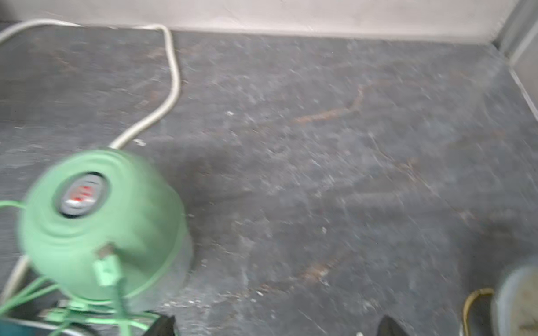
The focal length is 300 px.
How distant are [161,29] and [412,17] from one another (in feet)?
1.268

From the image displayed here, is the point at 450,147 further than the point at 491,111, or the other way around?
the point at 491,111

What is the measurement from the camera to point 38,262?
160 mm

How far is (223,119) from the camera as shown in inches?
13.95

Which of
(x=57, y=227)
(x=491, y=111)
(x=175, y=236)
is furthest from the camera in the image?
(x=491, y=111)

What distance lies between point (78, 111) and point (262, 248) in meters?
0.282

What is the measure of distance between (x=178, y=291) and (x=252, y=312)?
0.207ft

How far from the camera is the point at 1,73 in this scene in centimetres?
41.4

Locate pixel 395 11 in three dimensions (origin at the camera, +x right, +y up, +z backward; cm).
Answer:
(19.1, 22.2, -43.5)

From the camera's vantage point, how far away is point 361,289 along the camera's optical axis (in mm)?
247

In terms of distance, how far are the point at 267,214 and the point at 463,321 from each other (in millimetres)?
180

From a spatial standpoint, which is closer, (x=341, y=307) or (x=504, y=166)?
(x=341, y=307)

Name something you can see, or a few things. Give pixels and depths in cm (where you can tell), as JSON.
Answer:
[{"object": "green grinder", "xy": [99, 225], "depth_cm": 16.6}, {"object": "green cable", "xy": [121, 307]}]

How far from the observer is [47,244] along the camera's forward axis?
0.160 metres

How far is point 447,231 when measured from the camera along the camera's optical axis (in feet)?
0.889

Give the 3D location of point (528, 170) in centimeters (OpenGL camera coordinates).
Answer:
(27.4, -0.3, -30.2)

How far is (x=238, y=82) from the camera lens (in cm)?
38.8

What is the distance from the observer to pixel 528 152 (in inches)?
12.39
